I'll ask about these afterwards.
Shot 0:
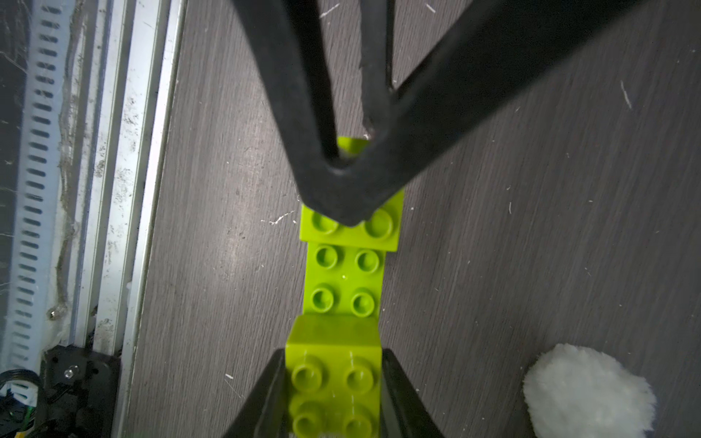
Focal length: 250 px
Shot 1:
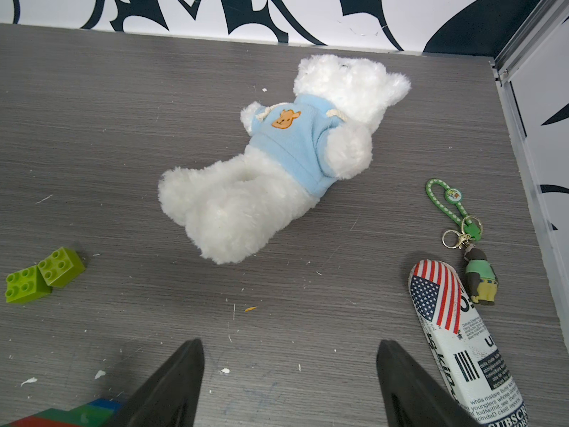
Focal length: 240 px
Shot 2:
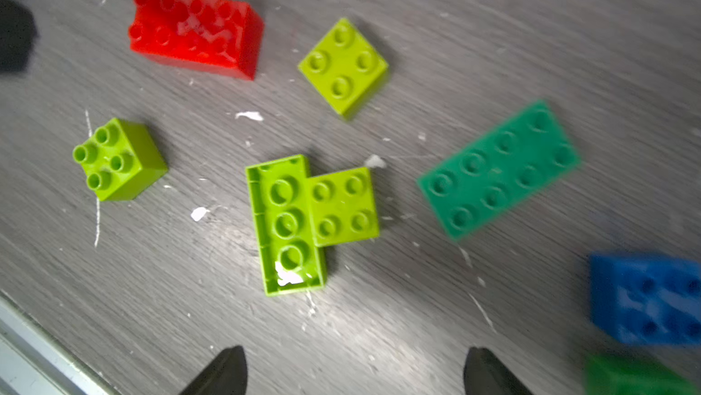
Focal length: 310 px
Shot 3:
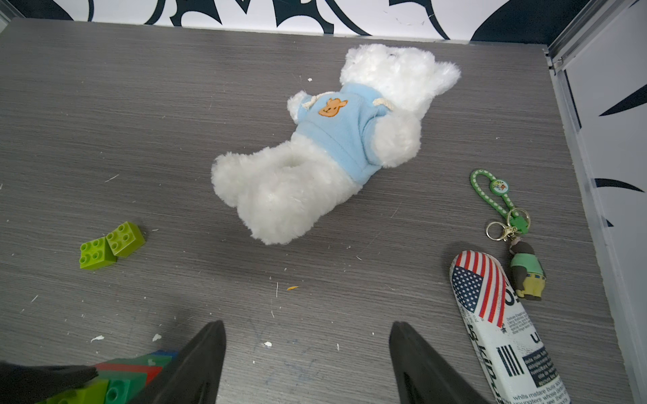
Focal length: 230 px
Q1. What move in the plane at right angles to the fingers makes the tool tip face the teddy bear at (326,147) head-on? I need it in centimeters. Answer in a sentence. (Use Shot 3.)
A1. Centering the claw on the teddy bear at (326,147) means moving it 1 centimetre to the right and 3 centimetres up.

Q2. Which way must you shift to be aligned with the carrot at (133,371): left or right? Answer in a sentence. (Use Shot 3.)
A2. The carrot at (133,371) lies to the gripper's left.

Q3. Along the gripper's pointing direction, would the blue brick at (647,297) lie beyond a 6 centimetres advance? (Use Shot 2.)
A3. nope

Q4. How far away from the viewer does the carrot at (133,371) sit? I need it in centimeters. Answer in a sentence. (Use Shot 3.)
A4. From the lens, the carrot at (133,371) is about 20 centimetres away.

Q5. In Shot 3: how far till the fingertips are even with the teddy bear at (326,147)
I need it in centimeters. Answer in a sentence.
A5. Projected onto the approach axis, the distance from the fingertips to the teddy bear at (326,147) comes to 19 centimetres.

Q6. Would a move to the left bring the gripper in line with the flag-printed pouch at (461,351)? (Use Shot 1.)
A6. nope

